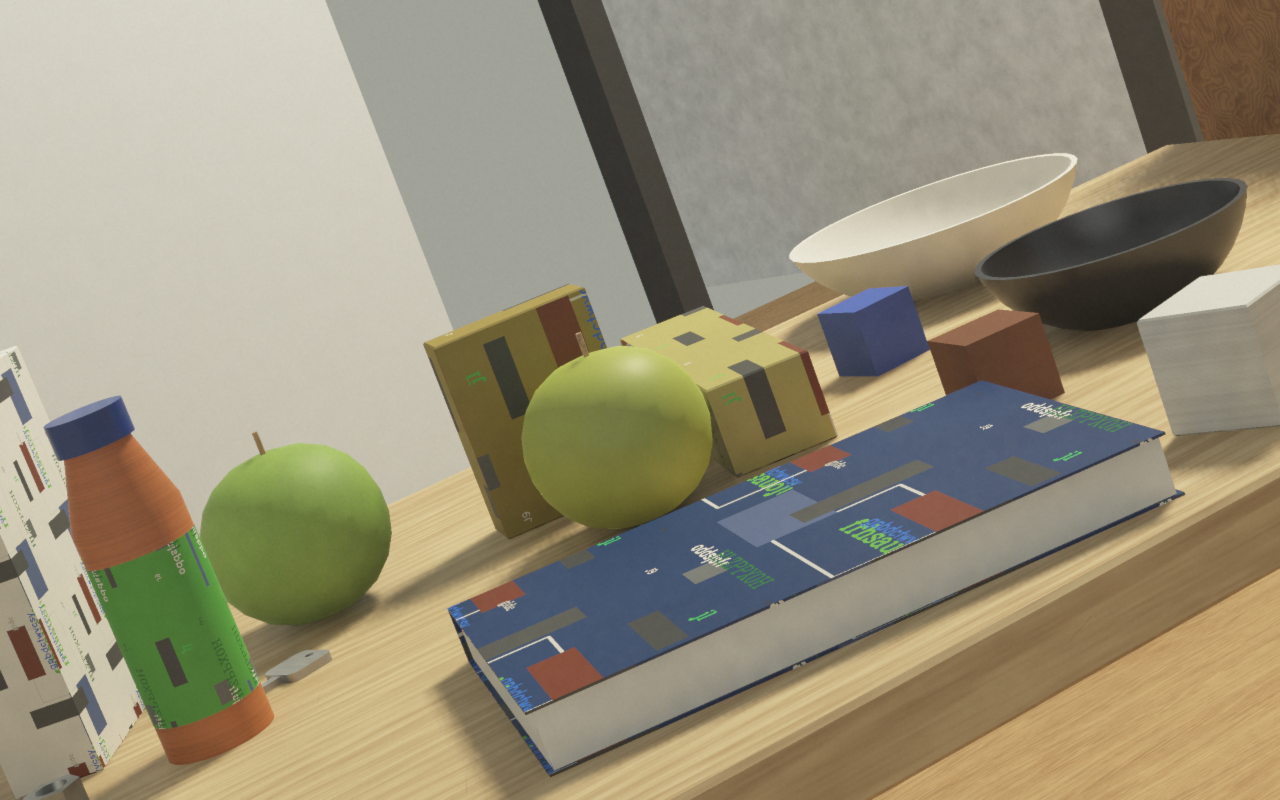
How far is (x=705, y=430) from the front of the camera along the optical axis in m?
0.899

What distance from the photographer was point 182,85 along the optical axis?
10.735 ft

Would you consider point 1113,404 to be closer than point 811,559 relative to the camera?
No

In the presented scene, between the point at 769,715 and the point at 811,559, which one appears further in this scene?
the point at 811,559

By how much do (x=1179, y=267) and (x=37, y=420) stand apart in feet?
1.553

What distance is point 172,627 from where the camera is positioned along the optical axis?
31.70 inches

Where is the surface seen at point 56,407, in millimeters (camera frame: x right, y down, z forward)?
(-848, 11, 3217)

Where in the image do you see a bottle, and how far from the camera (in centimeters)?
(157, 587), 80.2 centimeters

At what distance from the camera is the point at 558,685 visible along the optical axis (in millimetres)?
678

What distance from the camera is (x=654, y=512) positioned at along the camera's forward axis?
896mm

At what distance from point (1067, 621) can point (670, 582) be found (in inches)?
5.47

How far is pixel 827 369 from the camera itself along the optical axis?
1.067 m

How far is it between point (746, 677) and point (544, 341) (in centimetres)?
31.2

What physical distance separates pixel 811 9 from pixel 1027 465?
17.251 feet

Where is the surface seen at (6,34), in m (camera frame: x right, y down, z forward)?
(-0.906, -0.523, 3.166)

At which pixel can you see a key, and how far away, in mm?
(296, 668), 877 mm

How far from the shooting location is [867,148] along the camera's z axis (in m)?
5.917

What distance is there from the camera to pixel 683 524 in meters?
0.804

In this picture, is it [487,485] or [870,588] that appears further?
[487,485]
